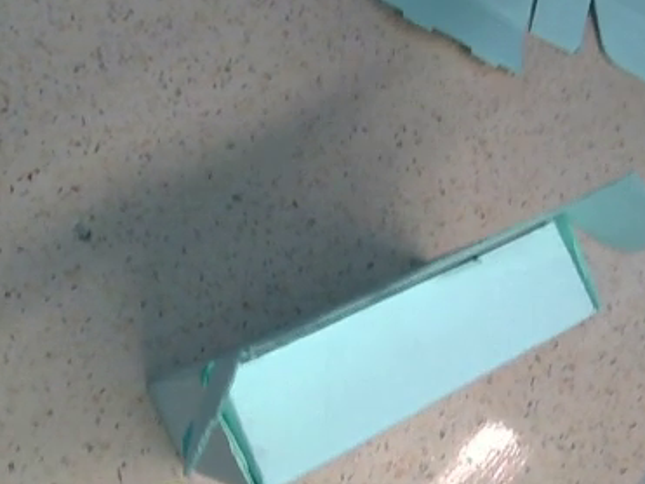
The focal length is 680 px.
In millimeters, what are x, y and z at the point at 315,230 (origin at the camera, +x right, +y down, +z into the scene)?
(-4, -5, 336)

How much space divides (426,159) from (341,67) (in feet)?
0.221

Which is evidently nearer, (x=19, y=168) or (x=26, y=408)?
(x=26, y=408)

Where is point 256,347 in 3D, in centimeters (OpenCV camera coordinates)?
(-2.0, 3.1, 20.1)

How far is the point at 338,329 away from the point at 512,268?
2.89 inches

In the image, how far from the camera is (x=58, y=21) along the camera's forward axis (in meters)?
0.315

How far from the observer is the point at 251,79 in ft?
1.130

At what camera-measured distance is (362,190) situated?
1.154 ft

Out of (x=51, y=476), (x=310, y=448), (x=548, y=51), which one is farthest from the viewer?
(x=548, y=51)

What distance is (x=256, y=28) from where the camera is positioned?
354mm

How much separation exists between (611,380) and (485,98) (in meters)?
0.176

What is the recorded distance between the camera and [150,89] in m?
0.323

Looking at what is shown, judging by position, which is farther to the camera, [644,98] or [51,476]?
[644,98]

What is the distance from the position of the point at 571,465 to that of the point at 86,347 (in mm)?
254

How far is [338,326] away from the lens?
21.5 centimetres

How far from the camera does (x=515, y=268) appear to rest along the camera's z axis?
247 millimetres

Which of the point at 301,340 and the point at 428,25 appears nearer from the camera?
the point at 301,340

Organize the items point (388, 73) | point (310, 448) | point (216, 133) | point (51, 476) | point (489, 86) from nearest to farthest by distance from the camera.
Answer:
point (310, 448) → point (51, 476) → point (216, 133) → point (388, 73) → point (489, 86)

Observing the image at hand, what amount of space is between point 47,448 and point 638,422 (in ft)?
1.019

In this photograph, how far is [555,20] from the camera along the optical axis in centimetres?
43.3

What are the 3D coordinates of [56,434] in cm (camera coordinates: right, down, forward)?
(-10.8, 7.8, 26.9)

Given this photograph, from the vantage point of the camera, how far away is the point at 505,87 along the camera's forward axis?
406 mm

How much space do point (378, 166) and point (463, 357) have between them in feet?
0.499
